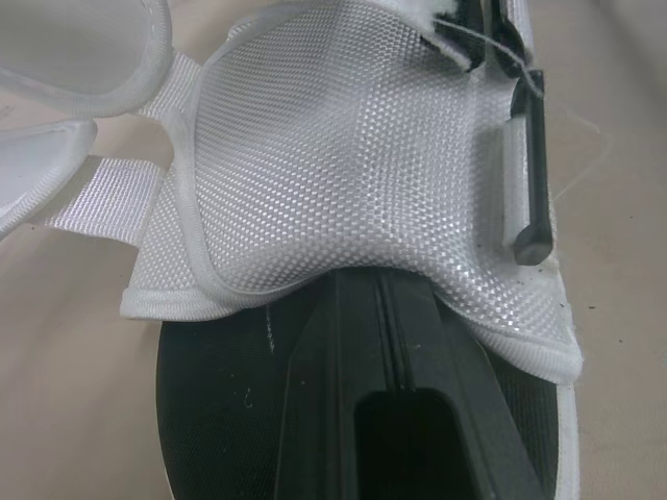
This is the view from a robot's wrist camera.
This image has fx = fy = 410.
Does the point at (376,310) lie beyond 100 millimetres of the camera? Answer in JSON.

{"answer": false}

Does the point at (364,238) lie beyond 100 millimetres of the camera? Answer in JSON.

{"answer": false}

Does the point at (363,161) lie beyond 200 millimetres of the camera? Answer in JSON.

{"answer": false}

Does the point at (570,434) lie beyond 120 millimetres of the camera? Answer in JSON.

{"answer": false}

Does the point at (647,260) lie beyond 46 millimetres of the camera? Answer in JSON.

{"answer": true}

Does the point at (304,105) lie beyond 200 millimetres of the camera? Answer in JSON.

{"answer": false}

